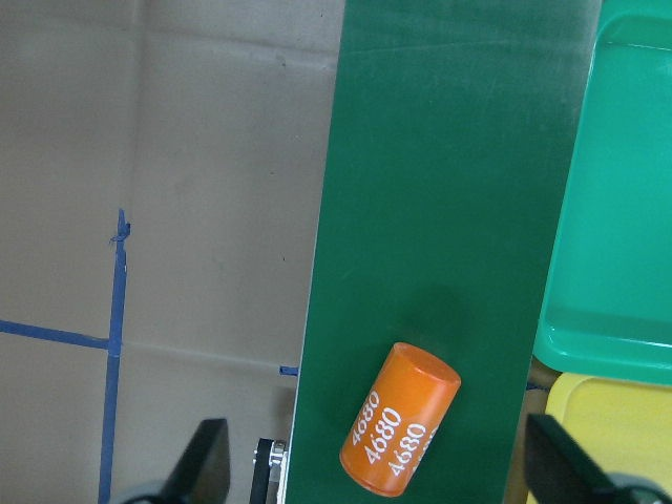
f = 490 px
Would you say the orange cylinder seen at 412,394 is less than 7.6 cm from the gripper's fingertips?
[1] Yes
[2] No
2
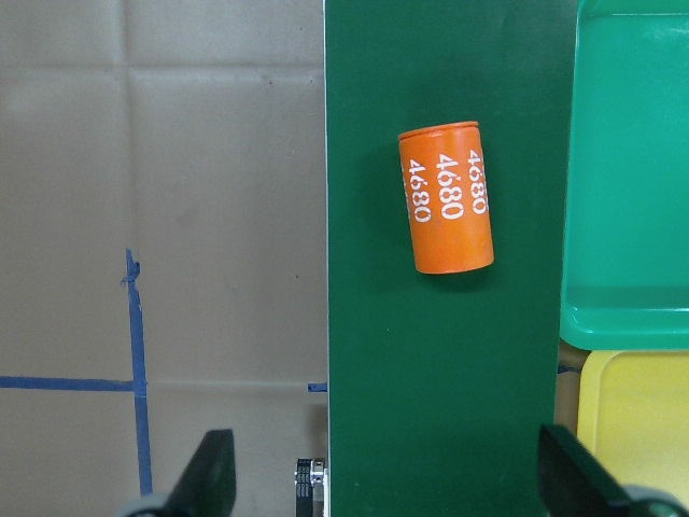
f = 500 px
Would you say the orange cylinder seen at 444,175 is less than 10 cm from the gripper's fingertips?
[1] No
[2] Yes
1
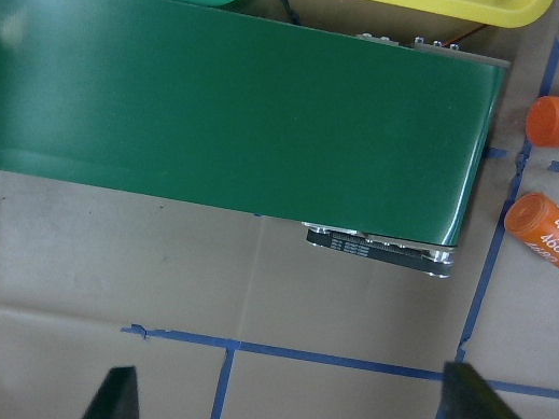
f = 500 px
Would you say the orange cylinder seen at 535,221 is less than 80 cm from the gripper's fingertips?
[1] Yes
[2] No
1
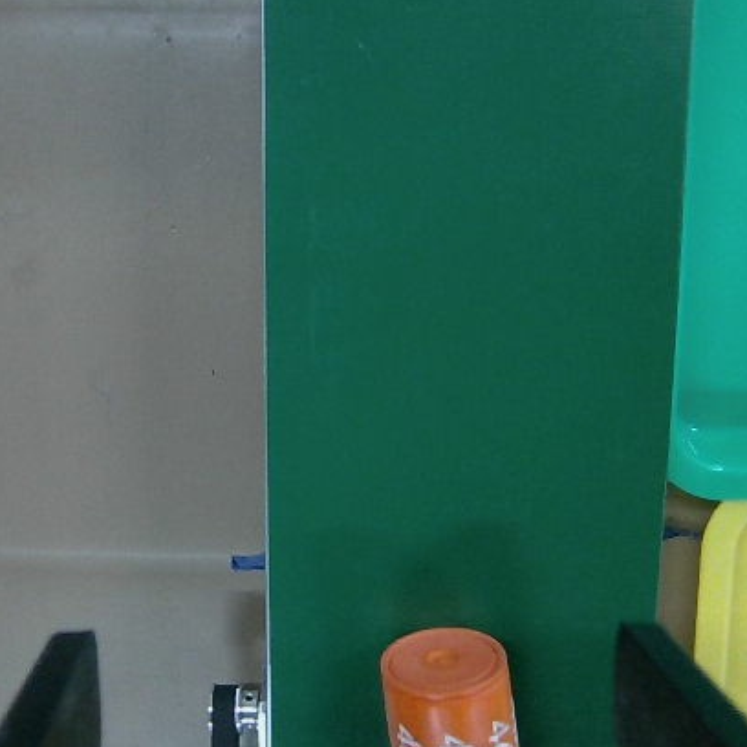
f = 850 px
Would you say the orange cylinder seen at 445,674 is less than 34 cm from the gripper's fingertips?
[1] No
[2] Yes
2
